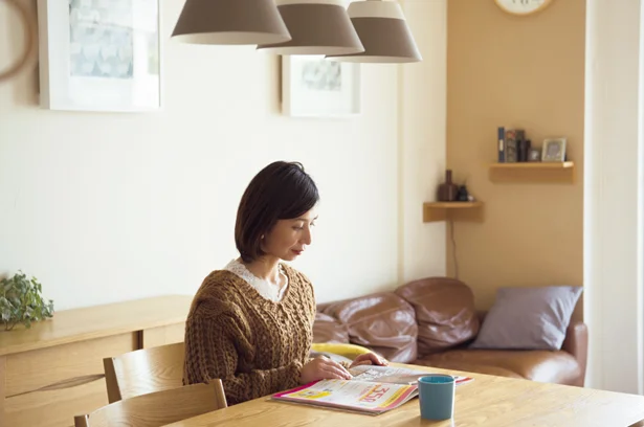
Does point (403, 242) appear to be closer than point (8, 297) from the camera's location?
No

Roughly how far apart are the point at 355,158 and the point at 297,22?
265 cm

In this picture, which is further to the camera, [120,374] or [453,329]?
[453,329]

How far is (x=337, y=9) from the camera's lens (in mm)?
2350

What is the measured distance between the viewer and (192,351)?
2543mm

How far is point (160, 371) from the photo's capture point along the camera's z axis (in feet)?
8.81

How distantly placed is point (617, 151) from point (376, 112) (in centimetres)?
132

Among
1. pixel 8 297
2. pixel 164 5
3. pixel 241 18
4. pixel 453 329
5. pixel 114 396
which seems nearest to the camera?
pixel 241 18

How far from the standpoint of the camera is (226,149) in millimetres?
4227

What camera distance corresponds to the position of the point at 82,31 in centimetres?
351

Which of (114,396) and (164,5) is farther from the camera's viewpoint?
(164,5)

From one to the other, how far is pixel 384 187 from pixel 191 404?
294cm

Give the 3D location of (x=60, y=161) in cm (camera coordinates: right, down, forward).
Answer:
(-98, -19, 355)

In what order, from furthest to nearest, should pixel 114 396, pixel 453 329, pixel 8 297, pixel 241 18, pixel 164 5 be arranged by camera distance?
pixel 453 329
pixel 164 5
pixel 8 297
pixel 114 396
pixel 241 18

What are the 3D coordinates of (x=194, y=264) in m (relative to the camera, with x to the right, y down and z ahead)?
(-0.55, 0.22, 4.11)

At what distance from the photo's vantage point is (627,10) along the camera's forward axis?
5055mm

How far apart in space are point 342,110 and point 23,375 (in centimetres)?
233

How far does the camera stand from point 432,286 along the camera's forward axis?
5211 mm

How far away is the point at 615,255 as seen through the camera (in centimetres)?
518

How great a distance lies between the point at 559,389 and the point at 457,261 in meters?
3.10

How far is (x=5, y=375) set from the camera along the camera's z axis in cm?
294

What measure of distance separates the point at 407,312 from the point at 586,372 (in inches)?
44.5

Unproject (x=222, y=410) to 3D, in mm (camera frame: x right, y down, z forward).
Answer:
(-244, 484, 2334)
